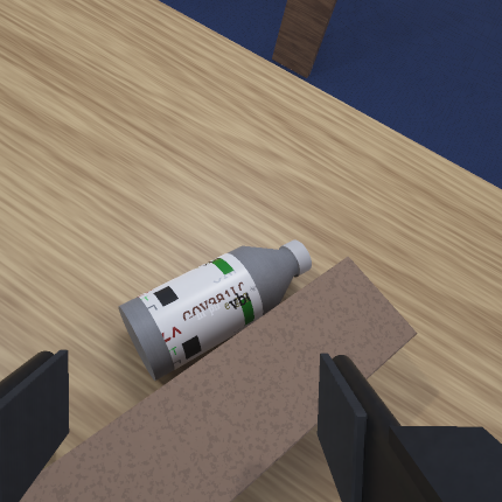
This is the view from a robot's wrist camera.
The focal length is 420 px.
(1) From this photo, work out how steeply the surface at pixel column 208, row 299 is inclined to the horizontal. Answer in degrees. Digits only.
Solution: 9
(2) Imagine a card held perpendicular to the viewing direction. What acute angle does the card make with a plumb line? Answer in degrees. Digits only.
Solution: 60
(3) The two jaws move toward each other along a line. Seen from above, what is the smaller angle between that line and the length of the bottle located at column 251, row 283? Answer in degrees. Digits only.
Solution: 33
